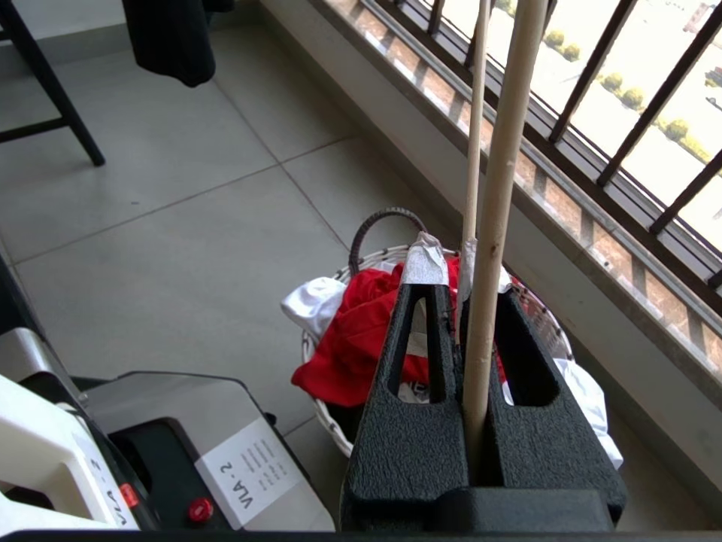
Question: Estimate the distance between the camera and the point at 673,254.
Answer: about 0.773 meters

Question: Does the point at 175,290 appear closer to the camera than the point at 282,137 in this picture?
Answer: yep

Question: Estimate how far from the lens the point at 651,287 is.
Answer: about 0.798 meters

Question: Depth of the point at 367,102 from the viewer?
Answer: about 1.246 meters

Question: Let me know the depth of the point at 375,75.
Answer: about 1.158 meters

